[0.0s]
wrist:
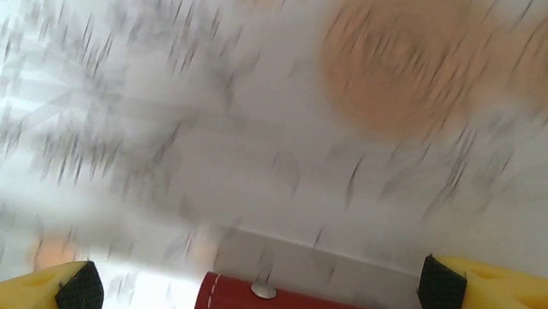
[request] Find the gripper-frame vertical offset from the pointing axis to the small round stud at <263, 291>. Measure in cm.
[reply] down by 1.0
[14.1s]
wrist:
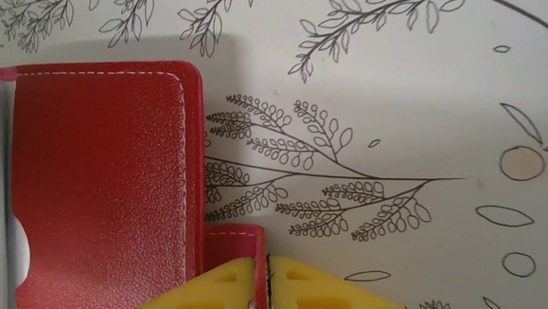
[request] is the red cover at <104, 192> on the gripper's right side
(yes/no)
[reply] no
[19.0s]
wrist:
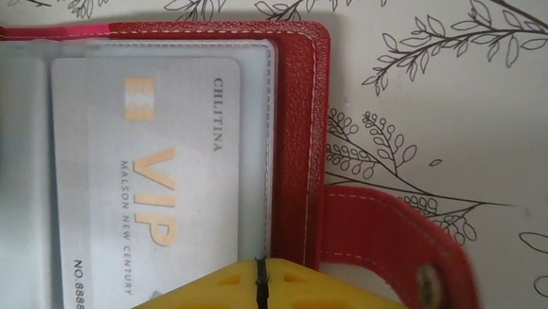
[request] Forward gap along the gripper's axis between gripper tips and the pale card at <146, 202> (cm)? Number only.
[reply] 1.2
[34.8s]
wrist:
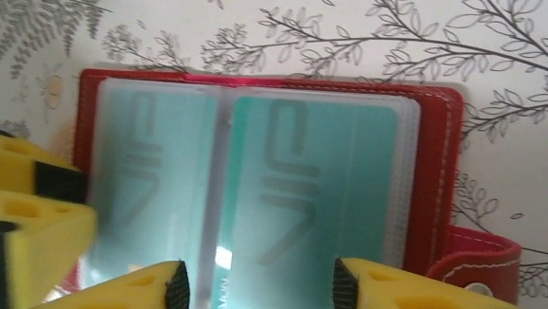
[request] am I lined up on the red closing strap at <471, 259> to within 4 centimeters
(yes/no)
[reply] no
